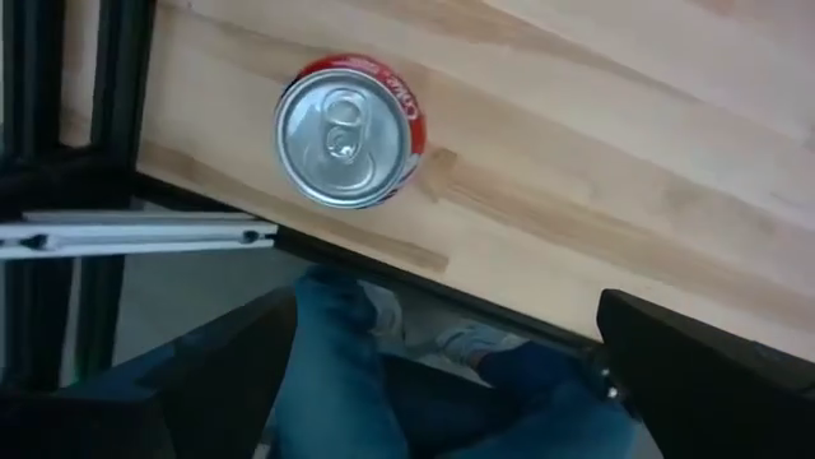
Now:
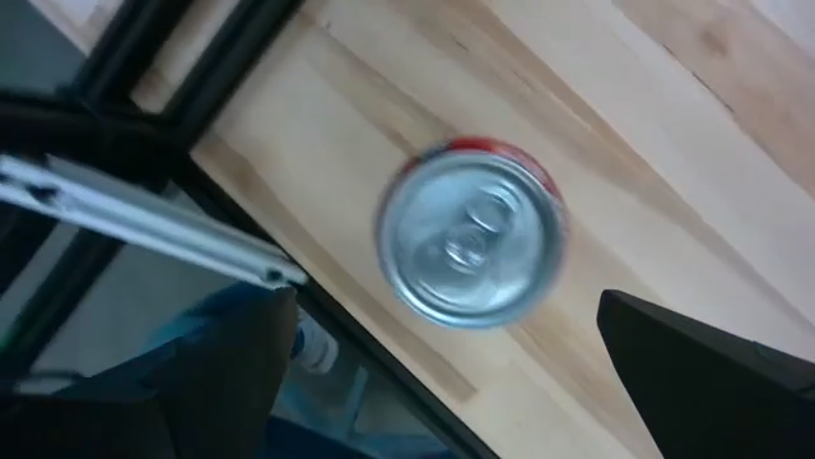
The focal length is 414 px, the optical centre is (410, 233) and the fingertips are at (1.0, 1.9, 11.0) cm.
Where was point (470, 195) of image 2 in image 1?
[325, 106]
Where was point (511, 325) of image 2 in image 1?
[447, 193]
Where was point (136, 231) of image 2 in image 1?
[123, 244]
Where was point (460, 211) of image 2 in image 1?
[323, 120]
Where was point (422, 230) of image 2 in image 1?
[306, 147]
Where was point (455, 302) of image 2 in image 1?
[357, 187]
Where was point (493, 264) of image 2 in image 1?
[366, 148]
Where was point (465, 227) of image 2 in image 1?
[333, 131]
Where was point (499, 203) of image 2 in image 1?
[347, 102]
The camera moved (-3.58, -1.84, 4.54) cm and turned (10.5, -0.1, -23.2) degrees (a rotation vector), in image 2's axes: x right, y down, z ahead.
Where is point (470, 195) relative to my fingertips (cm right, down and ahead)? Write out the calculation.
Same point in image 1: (325, 106)
Lens distortion: small
Corrected for the turn = (325, 106) rotated by (-10.5, 0.1, 23.2) degrees = (369, 162)
Parallax in x = 369 − 470 = -101 px
Pixels from centre = 369 − 410 = -41 px
Depth = (focal length × move right − pixels from centre × move ahead) / parallax = (414 × (-3.58) − (-41) × 4.54) / (-101) = (-1482.12 − (-186.14)) / (-101) = -1295.98 / (-101) = 12.8 cm
Right of the camera = (x − centre x) × depth / focal length = (470 − 410) × 12.8 / 414 = 1.9 cm
Down from the camera = (y − centre y) × depth / focal length = (195 − 233) × 12.8 / 414 = -1.2 cm
From the fingertips = (right, down, depth) − fingertips = (1.9, -1.2, 12.8) − (1.0, 1.9, 11.0) = (0.9, -3.1, 1.8) cm
If I closed now, would that point be between the fingertips? no
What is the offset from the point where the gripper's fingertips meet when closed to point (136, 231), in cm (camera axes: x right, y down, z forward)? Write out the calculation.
Same point in image 1: (123, 244)
Lens distortion: small, but there's too little parallax to triangulate reliably
Depth by eye ≈ 20.1 cm
Right of the camera ≈ -13.5 cm
Down from the camera ≈ -0.1 cm
From the fingertips = (right, down, depth) − fingertips = (-13.5, -0.1, 20.1) − (1.0, 1.9, 11.0) = (-14.5, -2.0, 9.1) cm
If I closed now, would that point be between the fingertips? no
